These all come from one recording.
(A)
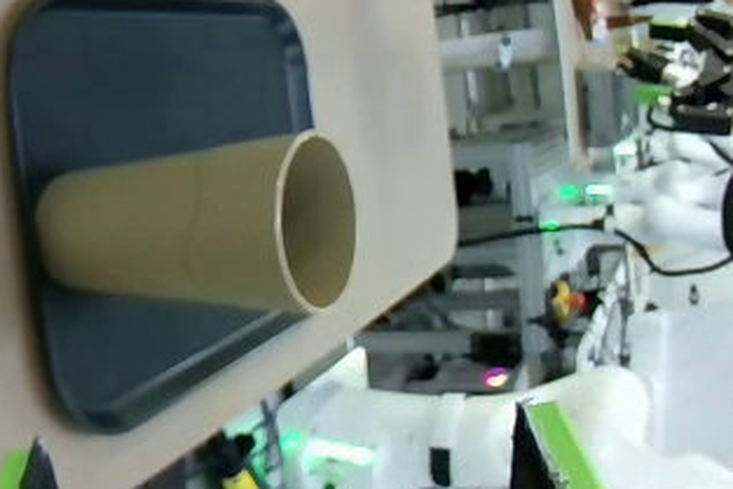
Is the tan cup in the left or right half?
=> left
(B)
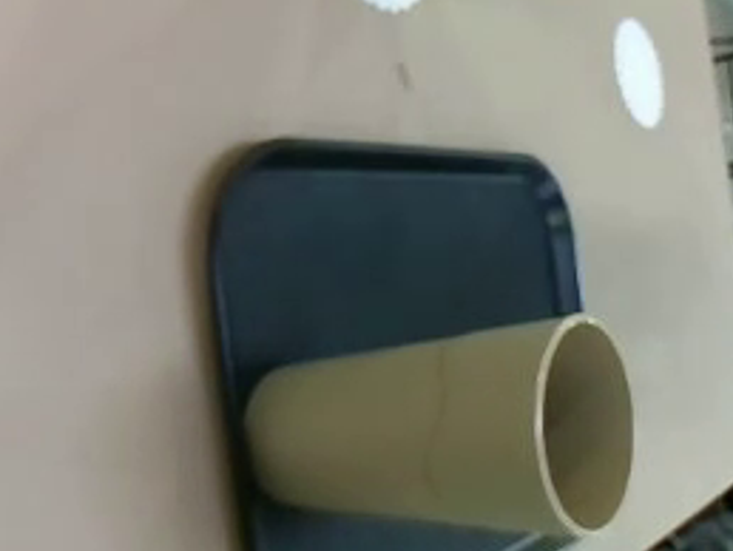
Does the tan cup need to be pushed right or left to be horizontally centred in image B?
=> left
